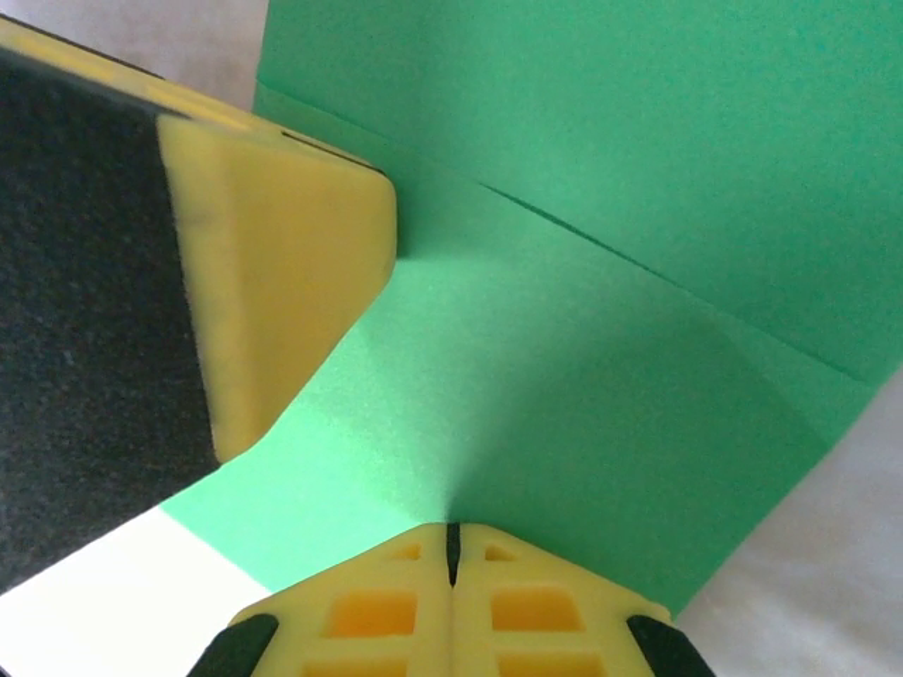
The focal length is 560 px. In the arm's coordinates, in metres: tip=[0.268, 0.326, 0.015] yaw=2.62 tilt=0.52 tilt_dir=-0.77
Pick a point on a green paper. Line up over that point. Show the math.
Green paper: at (720, 140)
Going straight down, the gripper lands at: (468, 537)
Error right in the picture ≈ 0.032 m
Error up in the picture ≈ 0.065 m
Picture right, in the arm's axes = (cos(yaw), sin(yaw)) = (cos(2.62), sin(2.62)) = (-0.867, 0.498)
Picture up, in the arm's axes = (-sin(yaw), cos(yaw)) = (-0.498, -0.867)
Move = error right × picture right + error up × picture up = 0.032 × (-0.867, 0.498) + 0.065 × (-0.498, -0.867) = (-0.060, -0.040) m
New position = tip + move = (0.268, 0.326) + (-0.060, -0.040) = (0.208, 0.286) m
Distance to move = √((-0.060)² + (-0.040)²) = 0.072 m
Lined up before the move (within 0.02 m)? 0.072 ≥ 0.02, so no
